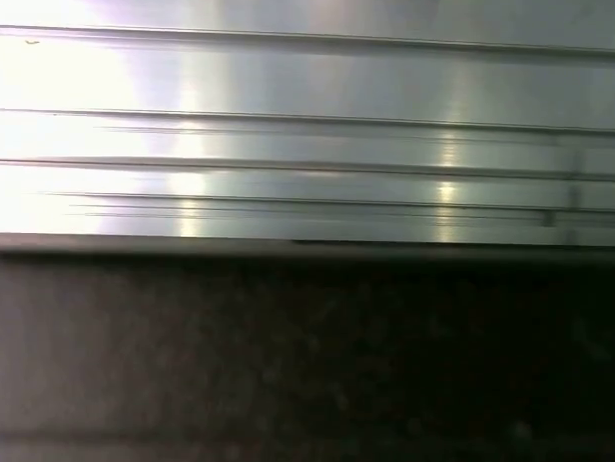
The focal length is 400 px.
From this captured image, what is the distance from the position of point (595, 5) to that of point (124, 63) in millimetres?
233

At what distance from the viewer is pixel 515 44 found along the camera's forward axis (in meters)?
0.19

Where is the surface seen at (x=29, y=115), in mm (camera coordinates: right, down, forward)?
(-136, -57, 192)

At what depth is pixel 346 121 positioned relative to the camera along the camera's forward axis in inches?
7.67

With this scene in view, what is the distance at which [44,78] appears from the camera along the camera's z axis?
19.0 centimetres

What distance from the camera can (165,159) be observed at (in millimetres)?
194

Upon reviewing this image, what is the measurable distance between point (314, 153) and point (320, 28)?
0.06m

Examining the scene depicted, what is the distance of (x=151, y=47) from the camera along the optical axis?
0.623 feet

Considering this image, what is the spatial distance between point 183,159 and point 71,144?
0.06m

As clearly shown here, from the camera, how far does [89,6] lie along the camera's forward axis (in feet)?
0.62

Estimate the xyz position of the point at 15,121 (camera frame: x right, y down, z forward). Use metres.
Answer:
(-0.144, -0.054, 0.193)

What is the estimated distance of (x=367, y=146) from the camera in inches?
7.69

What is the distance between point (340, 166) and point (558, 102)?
113 mm

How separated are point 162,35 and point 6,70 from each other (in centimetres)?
7.7

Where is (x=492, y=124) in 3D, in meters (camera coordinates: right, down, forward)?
(0.092, -0.053, 0.195)

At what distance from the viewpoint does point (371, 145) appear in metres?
0.20

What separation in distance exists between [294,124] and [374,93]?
42 mm

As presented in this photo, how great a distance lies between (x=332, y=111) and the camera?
0.637ft
